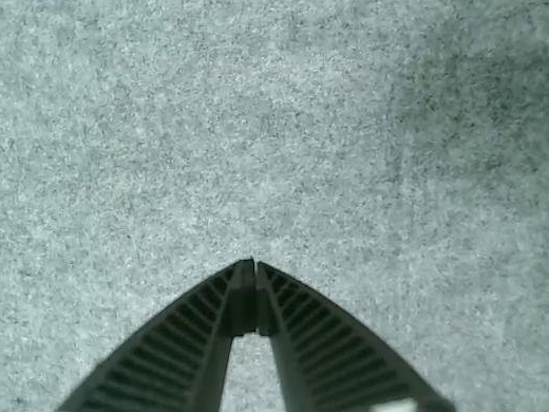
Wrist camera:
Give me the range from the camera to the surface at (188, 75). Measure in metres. 0.251 metres
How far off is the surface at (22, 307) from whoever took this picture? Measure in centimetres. 29.5 centimetres
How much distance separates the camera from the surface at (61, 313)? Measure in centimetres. 28.8 centimetres
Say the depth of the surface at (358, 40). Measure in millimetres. 226 millimetres
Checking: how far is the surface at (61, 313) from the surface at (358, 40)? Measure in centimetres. 22.8 centimetres
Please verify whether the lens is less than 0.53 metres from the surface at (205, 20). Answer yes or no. Yes
